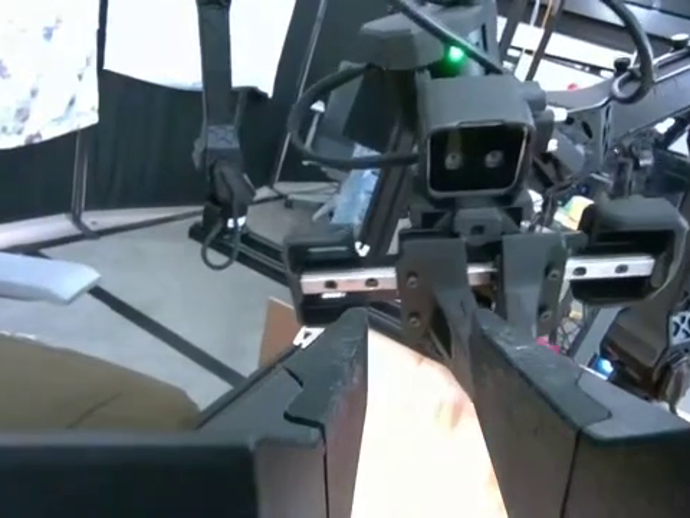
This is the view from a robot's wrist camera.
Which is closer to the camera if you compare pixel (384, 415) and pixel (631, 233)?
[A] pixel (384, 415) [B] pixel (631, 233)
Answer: [B] pixel (631, 233)
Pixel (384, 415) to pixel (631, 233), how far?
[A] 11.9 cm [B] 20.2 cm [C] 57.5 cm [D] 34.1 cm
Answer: [D] 34.1 cm
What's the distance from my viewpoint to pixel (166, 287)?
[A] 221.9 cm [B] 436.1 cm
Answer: [A] 221.9 cm
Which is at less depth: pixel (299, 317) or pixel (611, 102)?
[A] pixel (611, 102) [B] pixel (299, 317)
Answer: [B] pixel (299, 317)
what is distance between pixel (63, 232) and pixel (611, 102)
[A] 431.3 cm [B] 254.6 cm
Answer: [B] 254.6 cm
